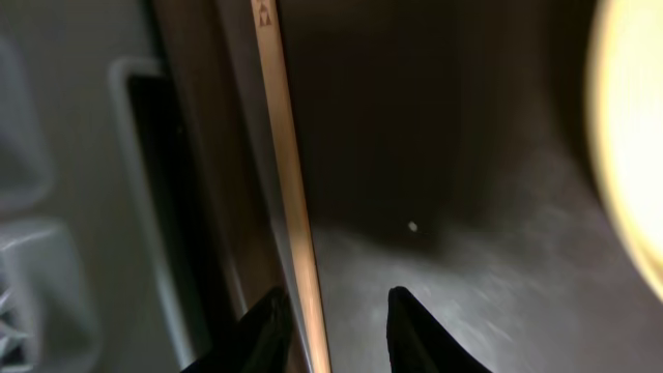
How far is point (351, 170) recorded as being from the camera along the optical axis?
0.368 feet

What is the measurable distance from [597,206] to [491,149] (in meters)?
0.035

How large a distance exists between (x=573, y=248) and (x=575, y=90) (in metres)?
0.047

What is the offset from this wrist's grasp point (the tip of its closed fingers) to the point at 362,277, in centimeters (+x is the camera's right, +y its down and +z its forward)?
(1.1, -0.2, 2.3)

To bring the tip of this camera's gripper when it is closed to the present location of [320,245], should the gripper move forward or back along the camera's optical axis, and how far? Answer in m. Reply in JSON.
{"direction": "forward", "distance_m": 0.024}

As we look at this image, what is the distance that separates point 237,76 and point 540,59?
93mm

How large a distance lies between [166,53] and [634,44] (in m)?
0.139

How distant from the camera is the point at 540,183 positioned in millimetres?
102

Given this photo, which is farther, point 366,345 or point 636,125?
point 366,345

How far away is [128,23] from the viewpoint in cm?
11.0

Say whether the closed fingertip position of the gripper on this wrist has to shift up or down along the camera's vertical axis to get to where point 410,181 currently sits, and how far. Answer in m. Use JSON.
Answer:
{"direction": "up", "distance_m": 0.036}

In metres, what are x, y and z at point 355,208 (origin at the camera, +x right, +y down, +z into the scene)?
(0.007, 0.007, 0.114)

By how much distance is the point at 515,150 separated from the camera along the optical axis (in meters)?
0.102

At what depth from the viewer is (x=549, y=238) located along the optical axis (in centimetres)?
10.4

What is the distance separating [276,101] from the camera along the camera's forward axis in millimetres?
112

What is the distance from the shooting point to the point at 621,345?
105mm

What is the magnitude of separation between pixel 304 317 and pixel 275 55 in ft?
0.303

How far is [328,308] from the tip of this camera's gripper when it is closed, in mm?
29

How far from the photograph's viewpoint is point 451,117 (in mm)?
104

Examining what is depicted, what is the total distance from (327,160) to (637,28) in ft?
0.305

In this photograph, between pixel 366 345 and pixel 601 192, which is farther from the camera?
pixel 366 345

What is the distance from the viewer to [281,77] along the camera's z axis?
0.111 meters

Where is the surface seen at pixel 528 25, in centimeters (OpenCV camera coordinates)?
(5.6, -4.6, 9.5)

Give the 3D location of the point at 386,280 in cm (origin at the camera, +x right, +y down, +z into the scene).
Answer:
(1.8, 3.2, 11.6)
